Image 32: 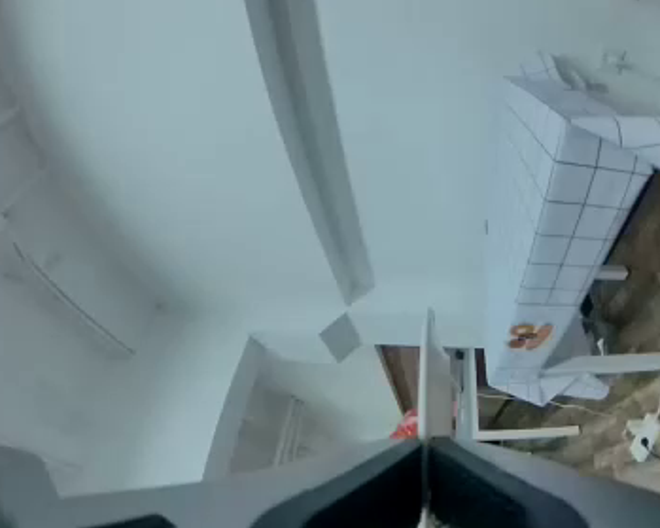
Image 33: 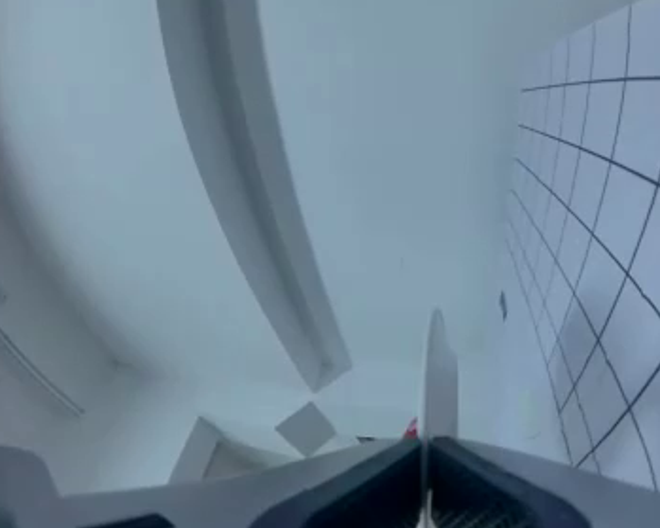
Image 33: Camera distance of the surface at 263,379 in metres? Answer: 1.15 m
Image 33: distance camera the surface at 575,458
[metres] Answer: 0.16 m
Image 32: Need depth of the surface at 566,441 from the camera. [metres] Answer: 1.15 m
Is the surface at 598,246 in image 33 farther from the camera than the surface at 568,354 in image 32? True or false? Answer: false
